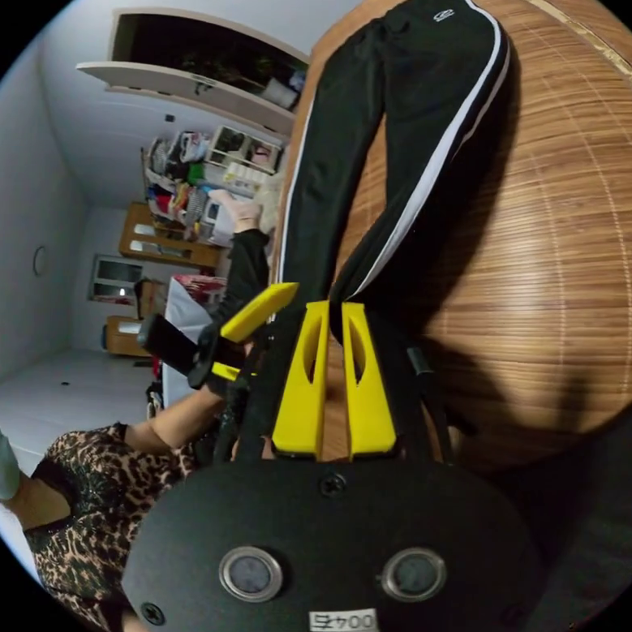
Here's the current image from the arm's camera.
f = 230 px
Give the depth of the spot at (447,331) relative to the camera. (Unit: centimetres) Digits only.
23.2
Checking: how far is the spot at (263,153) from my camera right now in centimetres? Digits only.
218.8
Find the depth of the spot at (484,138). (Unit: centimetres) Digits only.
17.6
